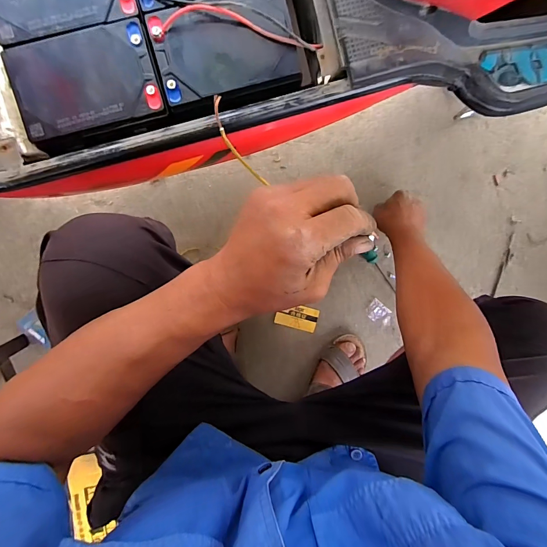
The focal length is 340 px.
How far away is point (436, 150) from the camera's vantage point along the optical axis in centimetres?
72.1

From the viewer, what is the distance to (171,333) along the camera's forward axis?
0.249 metres

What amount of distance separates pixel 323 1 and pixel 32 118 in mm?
324

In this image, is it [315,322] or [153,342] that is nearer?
[153,342]

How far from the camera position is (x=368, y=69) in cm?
35.1

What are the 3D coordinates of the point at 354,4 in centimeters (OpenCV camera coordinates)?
(8.3, -27.5, 34.4)

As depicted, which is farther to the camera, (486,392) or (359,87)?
(359,87)

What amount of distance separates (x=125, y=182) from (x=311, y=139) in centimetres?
40.9

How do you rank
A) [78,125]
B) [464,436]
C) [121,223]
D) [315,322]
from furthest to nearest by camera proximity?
[315,322]
[78,125]
[121,223]
[464,436]

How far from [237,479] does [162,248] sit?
239 mm

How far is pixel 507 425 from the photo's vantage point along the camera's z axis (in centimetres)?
27.7

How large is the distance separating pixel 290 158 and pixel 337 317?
13.64 inches

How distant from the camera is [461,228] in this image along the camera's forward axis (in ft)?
2.404

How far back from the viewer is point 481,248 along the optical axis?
2.396 ft

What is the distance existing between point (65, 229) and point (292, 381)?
1.781ft

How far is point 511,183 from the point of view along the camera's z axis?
739mm

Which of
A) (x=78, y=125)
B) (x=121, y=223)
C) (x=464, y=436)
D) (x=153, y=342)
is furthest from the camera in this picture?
(x=78, y=125)

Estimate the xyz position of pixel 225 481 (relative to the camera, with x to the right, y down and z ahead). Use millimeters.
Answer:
(-48, 205, 332)

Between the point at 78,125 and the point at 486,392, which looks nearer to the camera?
the point at 486,392

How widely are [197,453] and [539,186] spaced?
0.859 meters

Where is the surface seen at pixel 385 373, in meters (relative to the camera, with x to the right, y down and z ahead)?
(0.167, 0.148, 0.499)

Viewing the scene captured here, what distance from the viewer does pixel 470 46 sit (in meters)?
0.416

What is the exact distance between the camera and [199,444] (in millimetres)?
378
